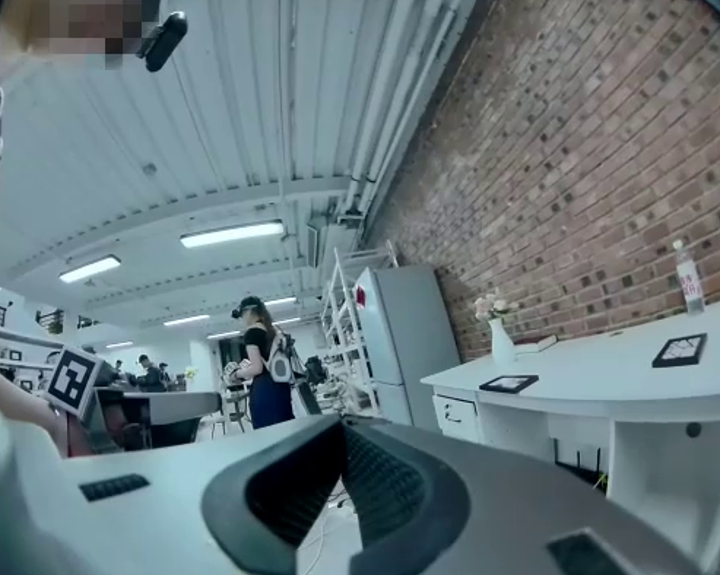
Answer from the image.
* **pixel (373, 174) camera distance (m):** 2.06
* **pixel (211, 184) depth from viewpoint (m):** 2.00
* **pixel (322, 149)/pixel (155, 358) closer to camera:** pixel (322, 149)
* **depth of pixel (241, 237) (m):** 2.39
